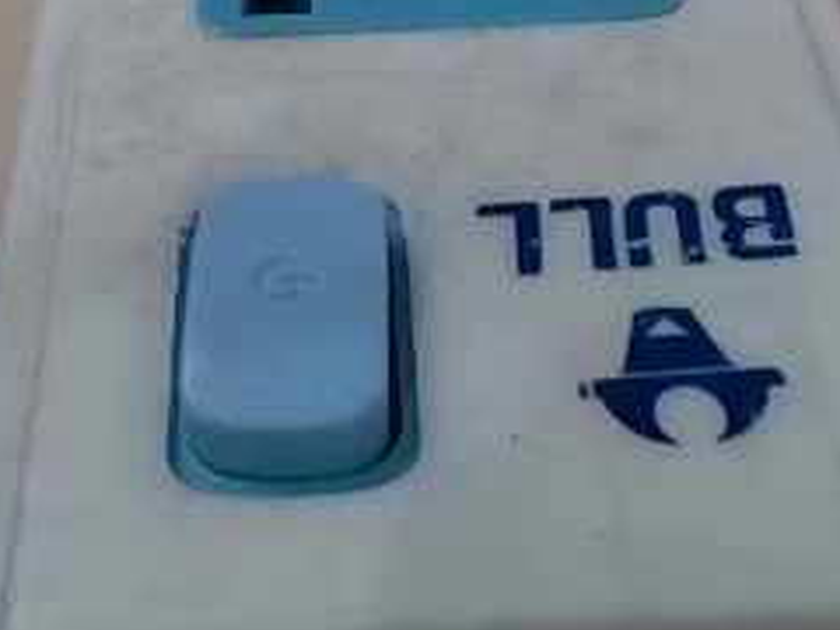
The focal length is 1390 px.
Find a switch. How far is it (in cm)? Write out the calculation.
Location: (288, 267)
Edge pixels: (180, 330), (393, 330)
Apparent size = 393 - 180 = 213 px
Physical size: about 1.1 cm
Depth = focal length * physical size / apparent size = 1390 * 1.1 / 213 = 7.2 cm
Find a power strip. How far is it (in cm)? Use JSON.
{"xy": [498, 460], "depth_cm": 6.7}
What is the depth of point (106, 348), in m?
0.07
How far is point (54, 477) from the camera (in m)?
0.07
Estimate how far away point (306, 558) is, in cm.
6.4
